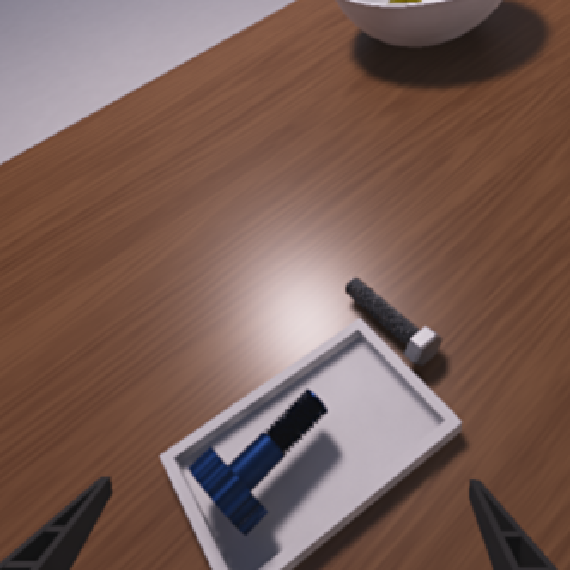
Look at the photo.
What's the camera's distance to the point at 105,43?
228 centimeters
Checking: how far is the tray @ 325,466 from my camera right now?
24 centimeters
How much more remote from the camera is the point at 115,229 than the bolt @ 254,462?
17 centimeters
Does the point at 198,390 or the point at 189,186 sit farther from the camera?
the point at 189,186
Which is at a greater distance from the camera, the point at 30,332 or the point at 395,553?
the point at 30,332
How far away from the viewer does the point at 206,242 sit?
37 centimeters
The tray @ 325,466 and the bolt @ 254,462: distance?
4 centimeters
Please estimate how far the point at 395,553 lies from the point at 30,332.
27 centimeters
